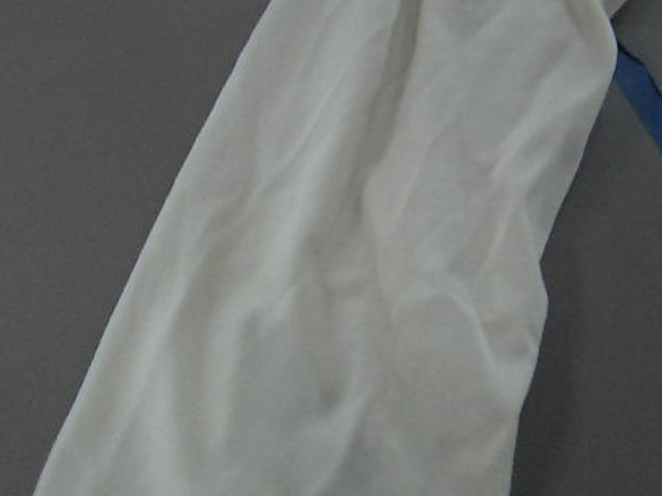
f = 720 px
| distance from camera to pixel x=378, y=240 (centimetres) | 18.2 |
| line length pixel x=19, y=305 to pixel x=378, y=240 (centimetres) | 9.5 |
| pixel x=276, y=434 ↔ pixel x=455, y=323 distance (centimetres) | 4.9 |
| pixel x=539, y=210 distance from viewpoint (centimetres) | 18.4 |
